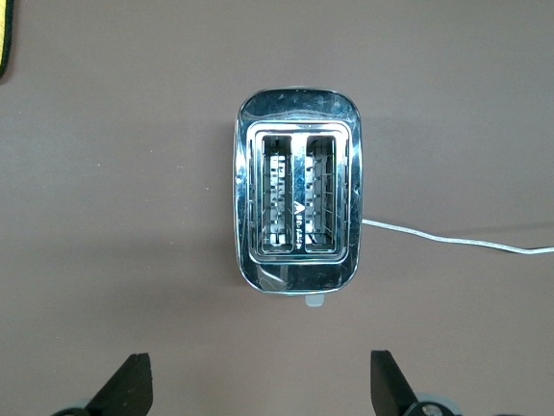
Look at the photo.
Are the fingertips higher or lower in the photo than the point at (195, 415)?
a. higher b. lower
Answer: a
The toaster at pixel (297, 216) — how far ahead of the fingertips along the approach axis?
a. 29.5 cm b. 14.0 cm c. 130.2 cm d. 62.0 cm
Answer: a
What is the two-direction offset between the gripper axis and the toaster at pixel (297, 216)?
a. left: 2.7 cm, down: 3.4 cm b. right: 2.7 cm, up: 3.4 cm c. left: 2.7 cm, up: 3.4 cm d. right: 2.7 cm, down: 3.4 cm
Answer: b
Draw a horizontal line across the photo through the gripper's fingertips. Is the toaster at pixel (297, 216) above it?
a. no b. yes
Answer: b
